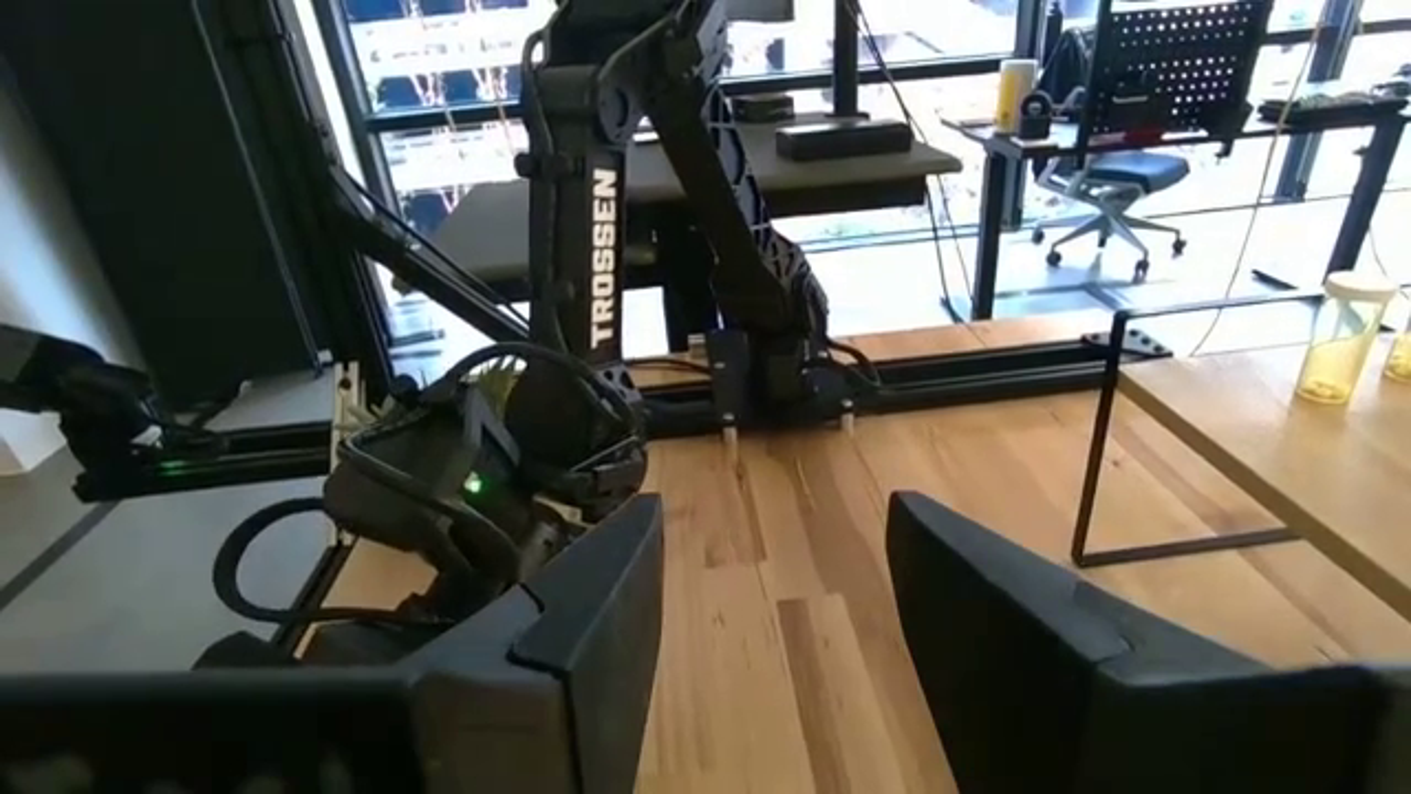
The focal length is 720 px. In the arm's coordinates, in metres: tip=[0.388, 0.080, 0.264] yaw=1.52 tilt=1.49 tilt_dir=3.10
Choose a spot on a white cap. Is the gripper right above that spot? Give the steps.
White cap: pixel (1354, 285)
Going straight down, the gripper lands: below the image
Offset right in the image ~ 0.286 m
Offset up in the image ~ 0.238 m
Image right, in the arm's axes = (cos(yaw), sin(yaw)) = (cos(1.52), sin(1.52)) = (0.051, 0.999)
Image up, in the arm's axes = (-sin(yaw), cos(yaw)) = (-0.999, 0.051)
Move = offset right * image right + offset up * image up = 0.286 * (0.051, 0.999) + 0.238 * (-0.999, 0.051) = (-0.223, 0.298) m
Target = tip + move = (0.388, 0.080) + (-0.223, 0.298) = (0.165, 0.378) m
Length of the move = sqrt((-0.223)**2 + 0.298**2) = 0.372 m
Lined up (within 0.02 m)? 0.372 >= 0.02, so no
